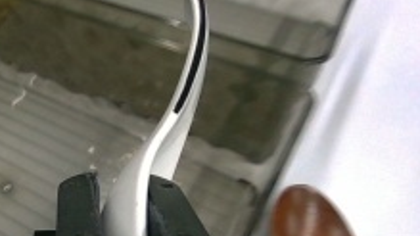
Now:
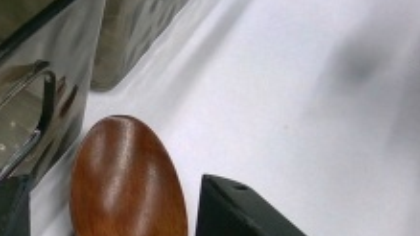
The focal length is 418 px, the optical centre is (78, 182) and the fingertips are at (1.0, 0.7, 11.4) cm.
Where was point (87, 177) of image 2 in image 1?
out of view
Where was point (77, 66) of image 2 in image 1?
[282, 162]
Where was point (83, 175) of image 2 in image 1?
out of view
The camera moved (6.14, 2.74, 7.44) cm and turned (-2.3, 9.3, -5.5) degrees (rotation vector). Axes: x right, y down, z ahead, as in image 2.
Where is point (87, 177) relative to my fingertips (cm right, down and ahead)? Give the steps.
In image 1: out of view, so can't triangulate
Depth ~ 14.6 cm
Right of the camera = (x - centre x) * depth / focal length = (87 - 78) * 14.6 / 418 = 0.3 cm
Down from the camera = (y - centre y) * depth / focal length = (177 - 182) * 14.6 / 418 = -0.2 cm
Offset = (right, down, depth) - fingertips = (0.3, -0.2, 14.6) - (1.0, 0.7, 11.4) = (-0.7, -0.9, 3.2) cm
Between the fingers? no
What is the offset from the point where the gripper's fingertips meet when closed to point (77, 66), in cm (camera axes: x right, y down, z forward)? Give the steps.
In image 1: (282, 162)
Lens distortion: small
Corrected for the turn = (282, 162) rotated by (2.3, -9.3, 5.5) degrees = (206, 162)
Disparity in x = 206 - 77 = 129 px
Pixels from centre = 206 - 78 = 128 px
Depth = (focal length * move right - pixels from centre * move ahead) / disparity = (418 * 6.14 - 128 * 7.44) / 129 = (2566.52 - 952.32) / 129 = 1614.2 / 129 = 12.5 cm
Right of the camera = (x - centre x) * depth / focal length = (77 - 78) * 12.5 / 418 = 0.0 cm
Down from the camera = (y - centre y) * depth / focal length = (66 - 182) * 12.5 / 418 = -3.5 cm
Offset = (right, down, depth) - fingertips = (0.0, -3.5, 12.5) - (1.0, 0.7, 11.4) = (-1.0, -4.2, 1.1) cm
Between the fingers? no
